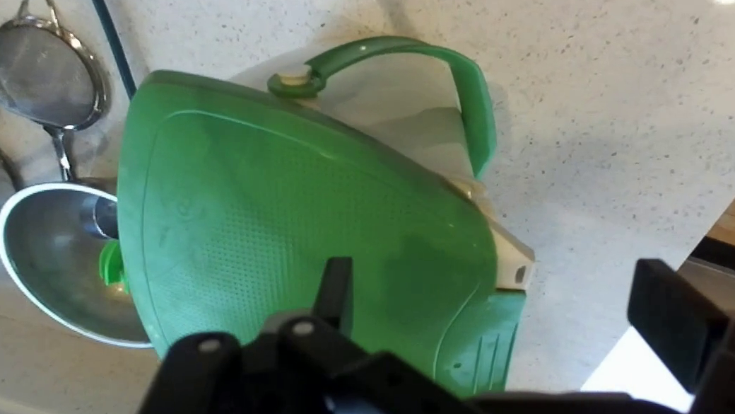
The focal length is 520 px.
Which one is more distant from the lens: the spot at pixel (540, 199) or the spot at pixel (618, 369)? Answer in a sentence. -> Of the pair the spot at pixel (540, 199) and the spot at pixel (618, 369), the one farther out is the spot at pixel (618, 369).
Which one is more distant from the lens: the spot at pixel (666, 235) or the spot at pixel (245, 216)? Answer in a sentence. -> Of the pair the spot at pixel (666, 235) and the spot at pixel (245, 216), the one farther out is the spot at pixel (666, 235).
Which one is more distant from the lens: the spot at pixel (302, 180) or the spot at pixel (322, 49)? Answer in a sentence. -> Of the pair the spot at pixel (302, 180) and the spot at pixel (322, 49), the one farther out is the spot at pixel (322, 49).
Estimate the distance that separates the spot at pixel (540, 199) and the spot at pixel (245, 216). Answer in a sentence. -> Measured point to point, the spot at pixel (540, 199) and the spot at pixel (245, 216) are 32.2 cm apart.
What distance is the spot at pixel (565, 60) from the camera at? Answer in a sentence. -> The distance between the lens and the spot at pixel (565, 60) is 40.1 cm.
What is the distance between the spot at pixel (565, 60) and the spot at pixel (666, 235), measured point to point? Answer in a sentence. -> Going straight from the spot at pixel (565, 60) to the spot at pixel (666, 235) covers 19.9 cm.
